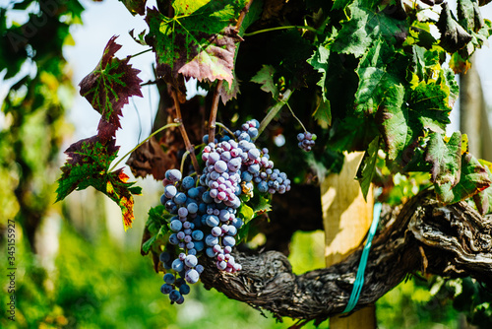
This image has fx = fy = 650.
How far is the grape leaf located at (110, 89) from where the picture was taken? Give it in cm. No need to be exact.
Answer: ~61 cm
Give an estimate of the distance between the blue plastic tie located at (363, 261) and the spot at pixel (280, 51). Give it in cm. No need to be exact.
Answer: ~24 cm
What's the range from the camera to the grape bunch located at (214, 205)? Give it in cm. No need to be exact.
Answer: ~61 cm
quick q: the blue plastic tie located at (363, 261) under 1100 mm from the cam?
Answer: Yes
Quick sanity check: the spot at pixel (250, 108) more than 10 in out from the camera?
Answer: Yes
